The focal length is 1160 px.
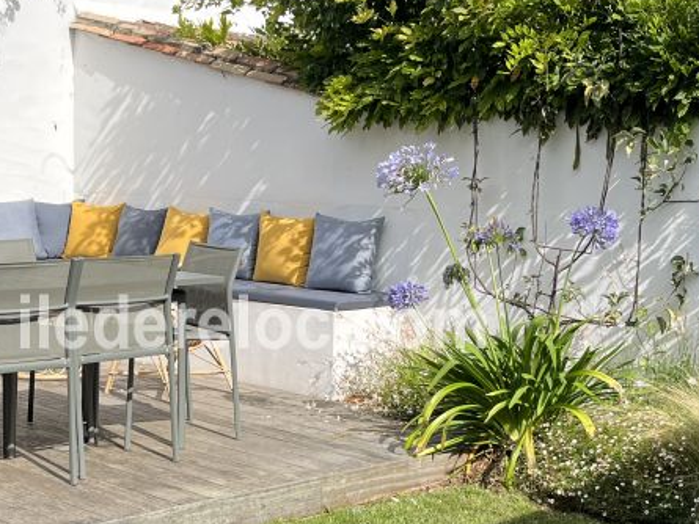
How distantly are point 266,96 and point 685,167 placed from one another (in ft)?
10.2

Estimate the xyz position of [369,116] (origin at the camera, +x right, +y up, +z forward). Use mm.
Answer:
(114, 879, 7168)

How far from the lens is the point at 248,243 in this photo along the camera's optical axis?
7644 millimetres

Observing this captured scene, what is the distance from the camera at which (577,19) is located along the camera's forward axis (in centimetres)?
612

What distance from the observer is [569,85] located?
6.09 m

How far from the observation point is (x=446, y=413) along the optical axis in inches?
219

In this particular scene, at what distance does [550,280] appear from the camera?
21.2 feet

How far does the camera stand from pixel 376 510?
498 centimetres

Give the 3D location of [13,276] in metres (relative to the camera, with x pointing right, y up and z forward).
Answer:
(-1.25, -0.05, 4.24)

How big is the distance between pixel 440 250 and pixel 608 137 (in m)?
1.24

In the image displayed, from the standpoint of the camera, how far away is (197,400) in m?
6.44

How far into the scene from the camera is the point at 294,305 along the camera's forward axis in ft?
22.3

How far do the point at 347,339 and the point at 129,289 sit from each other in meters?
2.17

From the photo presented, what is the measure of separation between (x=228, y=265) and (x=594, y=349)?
5.82 feet

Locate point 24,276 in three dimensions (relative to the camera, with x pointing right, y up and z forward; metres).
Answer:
(-1.22, -0.06, 4.28)

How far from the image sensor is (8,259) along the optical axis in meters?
5.81
